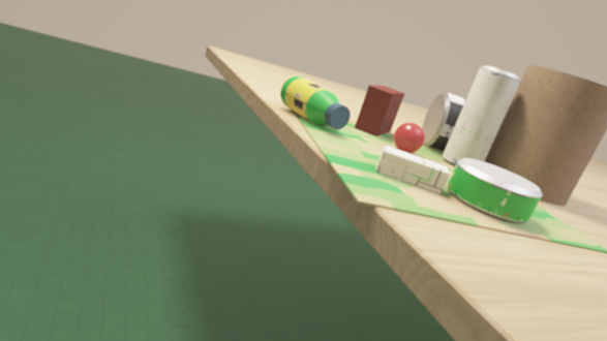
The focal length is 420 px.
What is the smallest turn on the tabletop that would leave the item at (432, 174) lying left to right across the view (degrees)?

12°

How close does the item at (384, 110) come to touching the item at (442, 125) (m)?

0.05m

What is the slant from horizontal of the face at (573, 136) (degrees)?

90°

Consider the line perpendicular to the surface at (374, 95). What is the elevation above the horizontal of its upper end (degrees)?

0°

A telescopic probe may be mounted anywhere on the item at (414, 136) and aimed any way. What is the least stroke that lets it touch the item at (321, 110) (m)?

0.07m

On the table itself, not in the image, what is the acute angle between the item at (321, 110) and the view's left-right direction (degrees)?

57°

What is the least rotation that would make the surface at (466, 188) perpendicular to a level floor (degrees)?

0°

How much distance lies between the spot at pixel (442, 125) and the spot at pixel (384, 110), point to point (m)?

0.09m

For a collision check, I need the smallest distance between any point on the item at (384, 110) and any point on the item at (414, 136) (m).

0.03m

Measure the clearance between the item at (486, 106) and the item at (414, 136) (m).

0.05m

